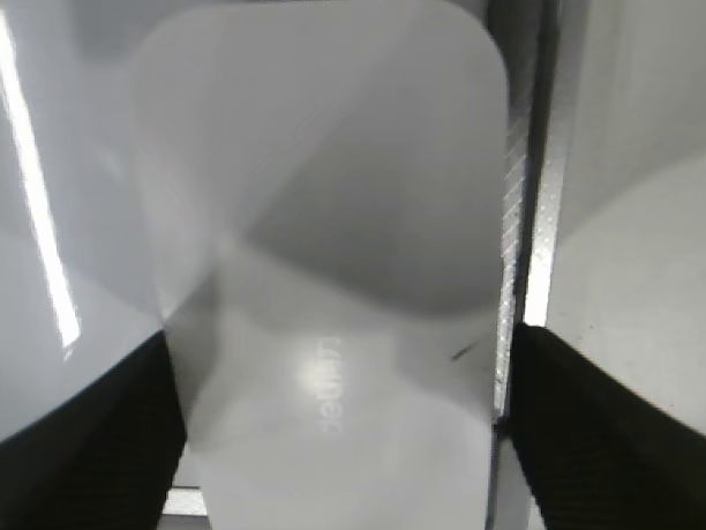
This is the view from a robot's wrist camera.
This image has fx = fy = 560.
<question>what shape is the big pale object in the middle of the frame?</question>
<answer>rectangular with rounded corners</answer>
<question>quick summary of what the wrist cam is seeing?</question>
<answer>A blurry close-up of a smooth, pale, rounded-corner object between two dark gripper fingers, with grey surfaces and a metallic strip behind it.</answer>
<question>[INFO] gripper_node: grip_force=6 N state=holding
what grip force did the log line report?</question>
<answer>6 N</answer>
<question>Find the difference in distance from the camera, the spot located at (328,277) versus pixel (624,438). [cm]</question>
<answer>2.5</answer>
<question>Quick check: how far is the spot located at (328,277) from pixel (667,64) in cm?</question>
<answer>8.8</answer>
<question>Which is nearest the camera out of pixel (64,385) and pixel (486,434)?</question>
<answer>pixel (486,434)</answer>
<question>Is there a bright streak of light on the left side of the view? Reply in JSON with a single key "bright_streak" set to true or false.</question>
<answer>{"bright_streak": true}</answer>
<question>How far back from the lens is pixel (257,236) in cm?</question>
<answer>10.1</answer>
